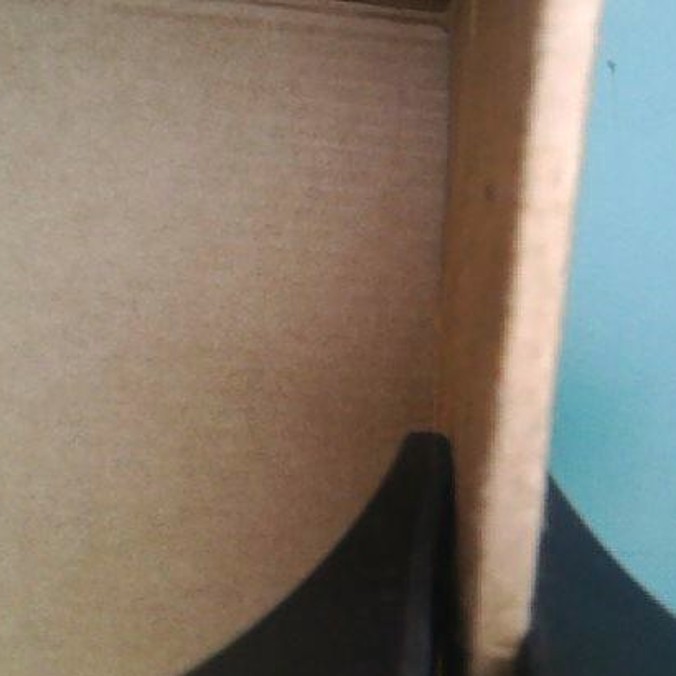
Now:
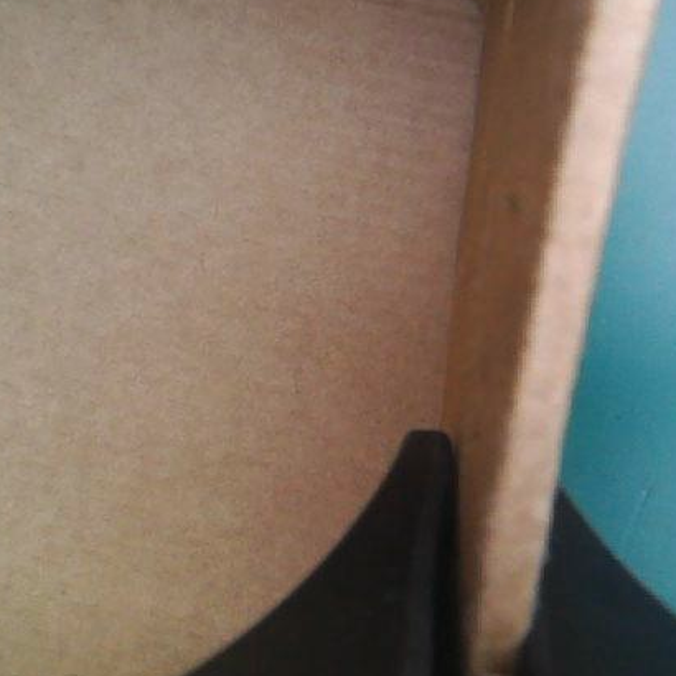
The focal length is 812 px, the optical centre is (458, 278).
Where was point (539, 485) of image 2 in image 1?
moved
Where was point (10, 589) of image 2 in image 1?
out of view
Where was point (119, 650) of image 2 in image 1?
out of view
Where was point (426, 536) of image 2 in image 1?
on the gripper
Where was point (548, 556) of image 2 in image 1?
on the gripper
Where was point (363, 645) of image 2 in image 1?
on the gripper
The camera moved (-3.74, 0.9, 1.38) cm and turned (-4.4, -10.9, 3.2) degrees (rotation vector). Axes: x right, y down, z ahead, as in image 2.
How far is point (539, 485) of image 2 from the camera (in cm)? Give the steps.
Same point in image 1: it moved, so can't triangulate
Depth ≈ 7.0 cm
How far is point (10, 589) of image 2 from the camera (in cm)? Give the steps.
Same point in image 1: out of view, so can't triangulate
Depth ≈ 16.4 cm
